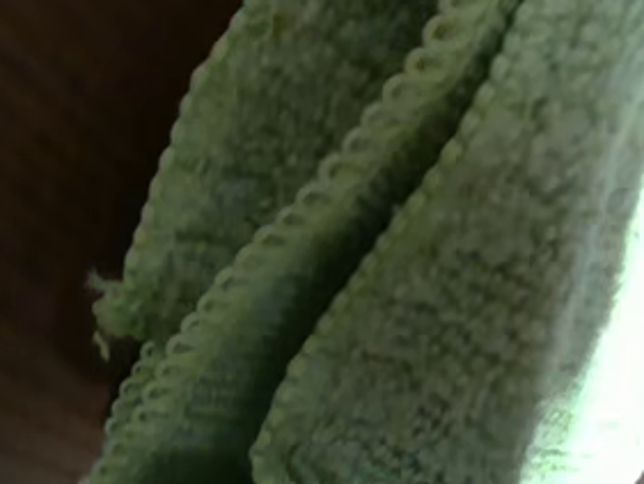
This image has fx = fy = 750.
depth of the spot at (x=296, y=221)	7.3 cm
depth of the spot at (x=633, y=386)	13.4 cm
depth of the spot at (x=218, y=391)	7.8 cm
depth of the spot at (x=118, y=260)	9.8 cm
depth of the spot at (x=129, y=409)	7.8 cm
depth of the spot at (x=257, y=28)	7.5 cm
